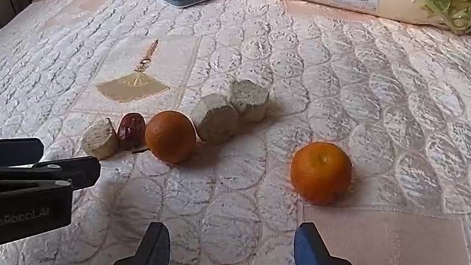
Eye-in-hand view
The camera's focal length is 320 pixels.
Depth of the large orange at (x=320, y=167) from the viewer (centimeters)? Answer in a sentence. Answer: In camera coordinates, the large orange at (x=320, y=167) has a depth of 15.7 centimeters.
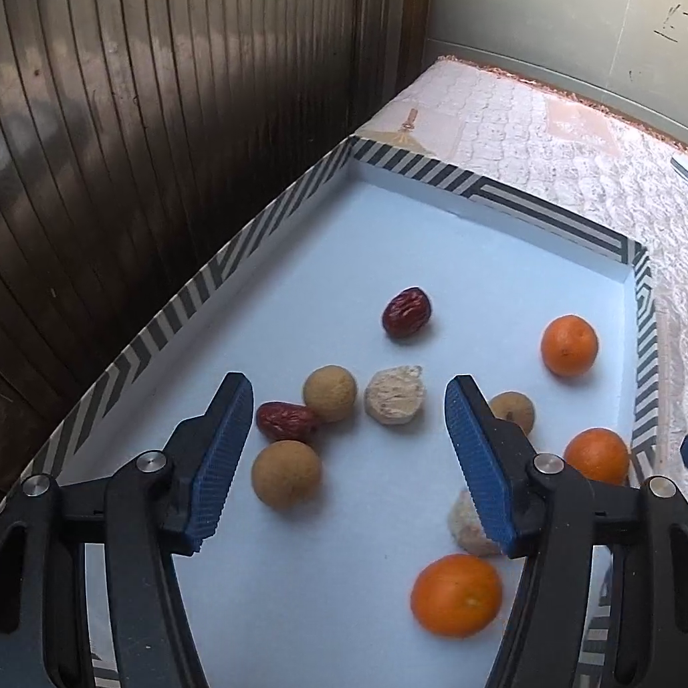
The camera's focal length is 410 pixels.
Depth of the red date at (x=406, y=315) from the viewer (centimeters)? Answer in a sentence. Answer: In camera coordinates, the red date at (x=406, y=315) has a depth of 19.7 centimeters.
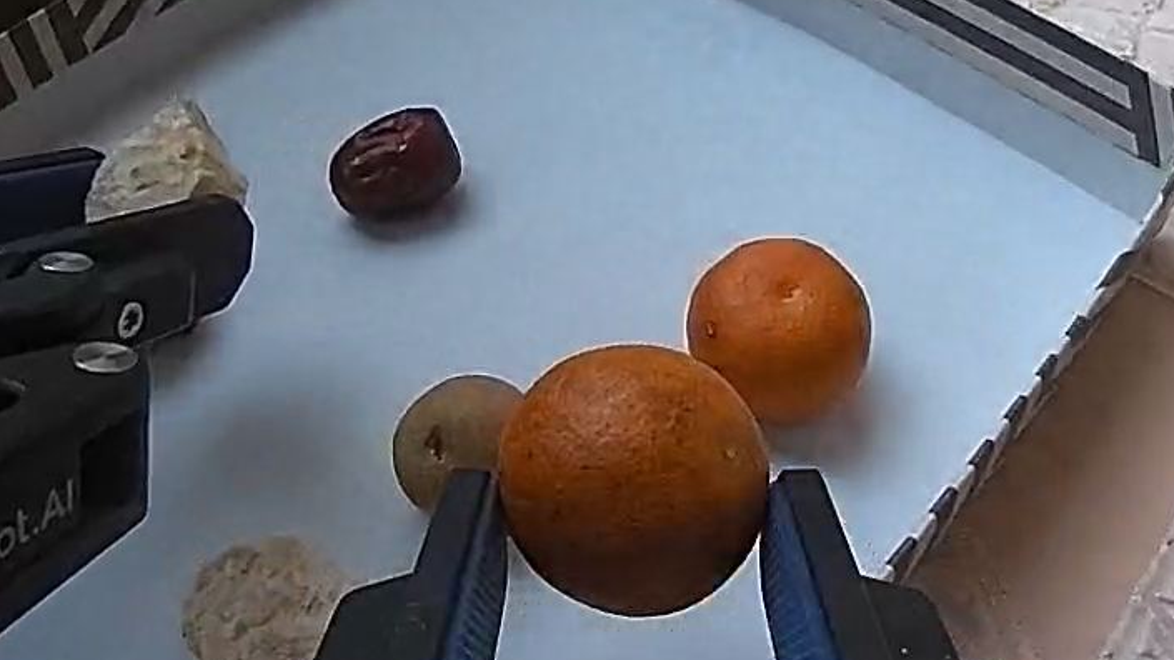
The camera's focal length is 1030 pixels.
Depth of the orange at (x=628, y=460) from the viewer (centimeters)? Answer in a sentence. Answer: In camera coordinates, the orange at (x=628, y=460) has a depth of 10.9 centimeters.
